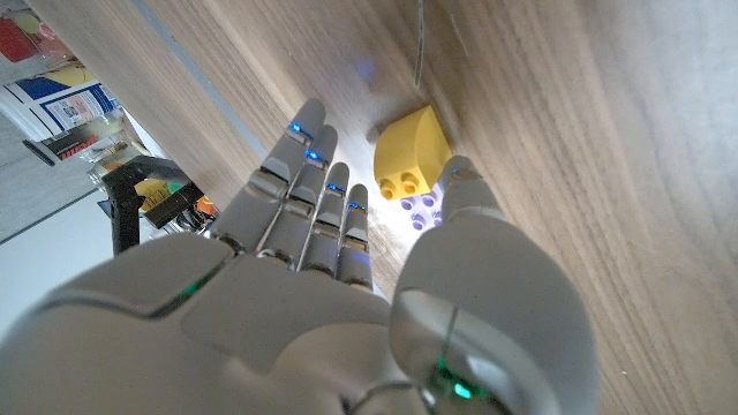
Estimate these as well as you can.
Give the pixel coordinates of the yellow rounded lego brick.
Answer:
x=416, y=150
Where along the depth axis is the spot at x=531, y=188, counting from the camera (inches)? Round it.
Answer:
It's about 6 inches away.
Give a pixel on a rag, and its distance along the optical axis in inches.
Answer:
I don't see the rag anywhere in the frame.
how far away is the spot at x=219, y=39 from the camera in this shot
In inches, please. Round it.
Answer:
Approximately 8 inches.
